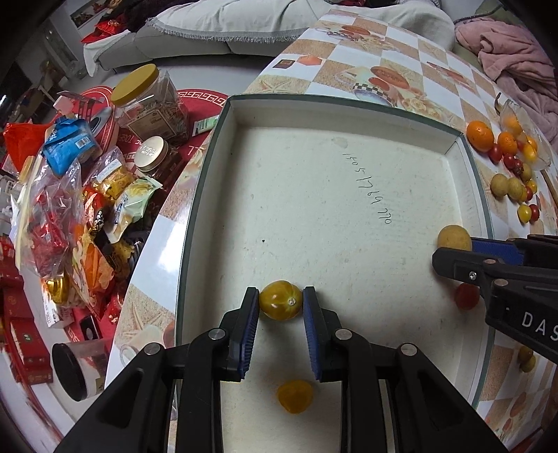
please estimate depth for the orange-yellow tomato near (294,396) About 9.9 cm
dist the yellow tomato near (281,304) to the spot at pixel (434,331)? About 11.8 cm
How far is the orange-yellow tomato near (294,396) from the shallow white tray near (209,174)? About 14.4 cm
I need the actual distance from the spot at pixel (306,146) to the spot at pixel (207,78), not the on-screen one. About 127.4 cm
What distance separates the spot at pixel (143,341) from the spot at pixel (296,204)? About 15.9 cm
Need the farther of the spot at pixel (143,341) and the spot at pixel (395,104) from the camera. The spot at pixel (395,104)
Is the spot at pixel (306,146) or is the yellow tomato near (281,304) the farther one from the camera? The spot at pixel (306,146)
